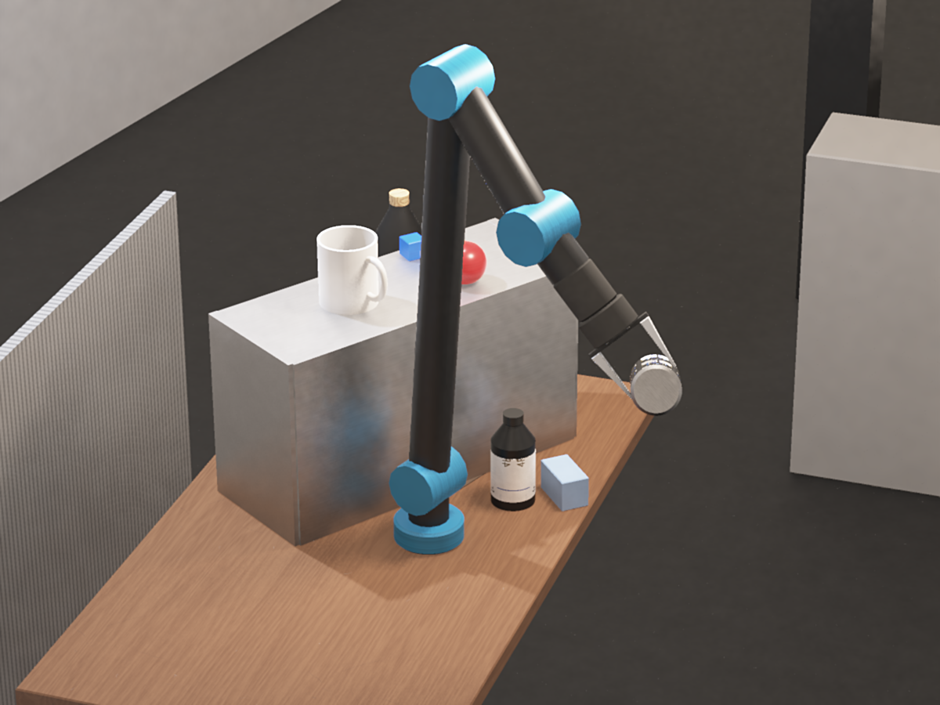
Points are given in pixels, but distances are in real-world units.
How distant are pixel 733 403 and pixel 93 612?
8.979ft

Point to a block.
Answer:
(564, 482)

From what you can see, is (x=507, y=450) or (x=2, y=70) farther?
(x=2, y=70)

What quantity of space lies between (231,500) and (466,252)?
49.9 centimetres

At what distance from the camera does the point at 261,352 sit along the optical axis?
4092 millimetres

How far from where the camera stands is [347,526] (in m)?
4.221

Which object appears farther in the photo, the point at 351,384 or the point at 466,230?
the point at 466,230

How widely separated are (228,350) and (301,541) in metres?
0.290

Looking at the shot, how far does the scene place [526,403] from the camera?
4.358 metres

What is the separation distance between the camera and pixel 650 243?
725.2 cm

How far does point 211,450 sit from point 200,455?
0.032 m

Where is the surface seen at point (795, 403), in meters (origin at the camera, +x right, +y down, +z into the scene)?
(0.681, 0.107, 6.166)

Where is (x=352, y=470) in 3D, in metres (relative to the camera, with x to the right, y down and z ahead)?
(-0.167, 0.167, 4.186)

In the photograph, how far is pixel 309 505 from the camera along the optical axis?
4.159 metres

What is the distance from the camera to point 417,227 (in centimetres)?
450.8

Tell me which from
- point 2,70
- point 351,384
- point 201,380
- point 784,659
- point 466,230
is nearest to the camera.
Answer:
point 351,384

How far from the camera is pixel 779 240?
7.265m

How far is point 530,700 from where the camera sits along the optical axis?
5.498m
